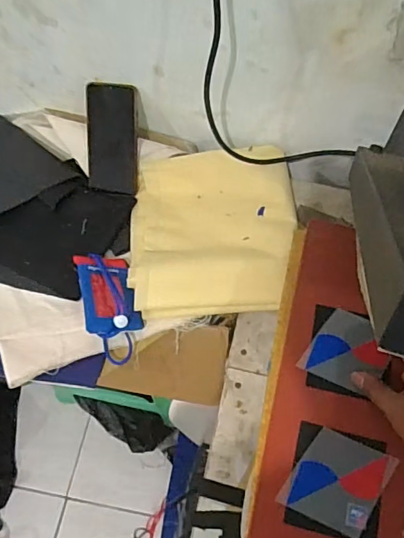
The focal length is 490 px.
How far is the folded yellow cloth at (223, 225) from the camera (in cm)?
72.8
